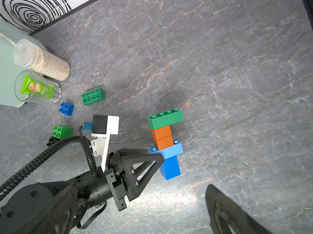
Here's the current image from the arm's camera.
Input: How far across, left or right, is the joined column @ (166, 142) from the jaws, in centimetres? Tell me briefly.
Output: About 4.7cm to the right.
Input: How far must I translate sideways so my jaws align with the green oblong brick @ (166, 120), in centimetres? Tell me briefly.
Output: Best guess: 4.7cm to the right.
Input: what's the forward distance to the blue square brick @ (171, 167) from the fingertips along the approach axis
Use centimetres. Tell me briefly.
Output: Around 13.0cm forward.
Input: Along the approach axis only, how far from the fingertips to the green oblong brick @ (166, 120), in centimetres? Tell me briefly.
Output: The green oblong brick @ (166, 120): 16.3cm.
Input: Distance from the jaw tips to the light blue oblong brick @ (173, 151) along the approach axis, in centimetres? Answer in a sentence.
Output: That'd be 14.1cm.
